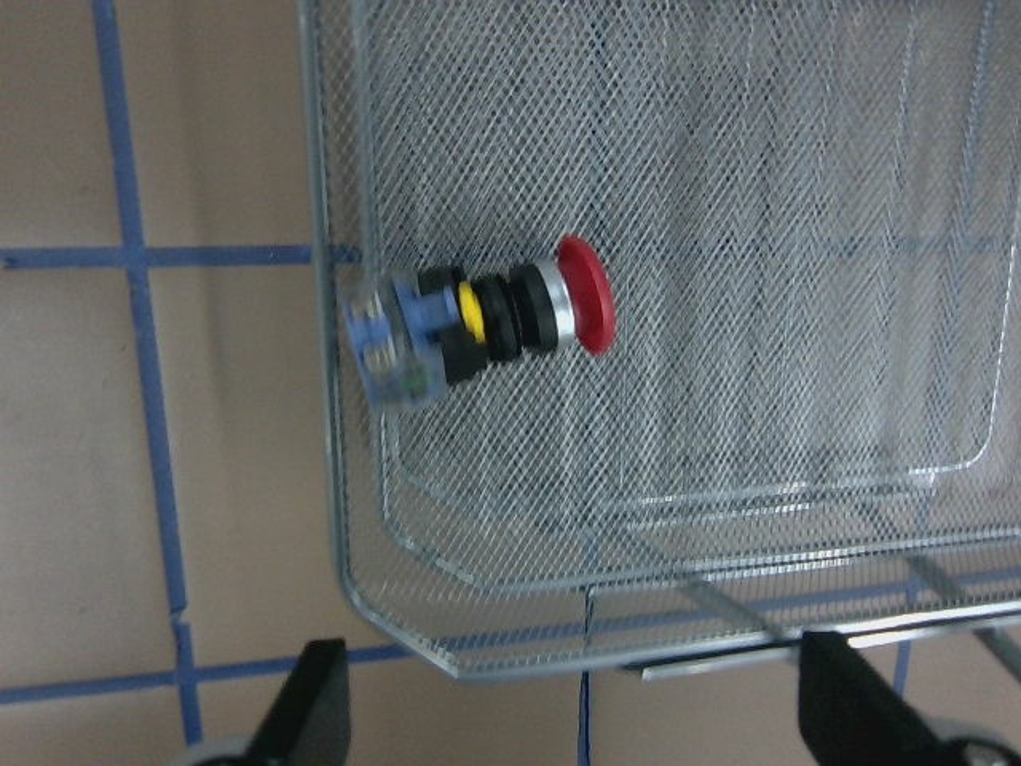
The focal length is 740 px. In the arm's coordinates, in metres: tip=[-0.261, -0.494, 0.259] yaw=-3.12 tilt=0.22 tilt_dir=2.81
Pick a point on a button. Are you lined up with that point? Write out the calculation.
Button: at (480, 329)
Going straight down, the gripper lands at: (444, 413)
Gap right in the picture: about 0.013 m
Gap up in the picture: about 0.048 m
Picture right, in the arm's axes = (cos(yaw), sin(yaw)) = (cos(-3.12), sin(-3.12)) = (-1.000, -0.022)
Picture up, in the arm's axes = (-sin(yaw), cos(yaw)) = (0.022, -1.000)
Move = gap right * picture right + gap up * picture up = 0.013 * (-1.000, -0.022) + 0.048 * (0.022, -1.000) = (-0.012, -0.048) m
Target = tip + move = (-0.261, -0.494) + (-0.012, -0.048) = (-0.273, -0.542) m
Length of the move = sqrt((-0.012)^2 + (-0.048)^2) = 0.049 m
Lined up (within 0.02 m)? 0.049 >= 0.02, so no
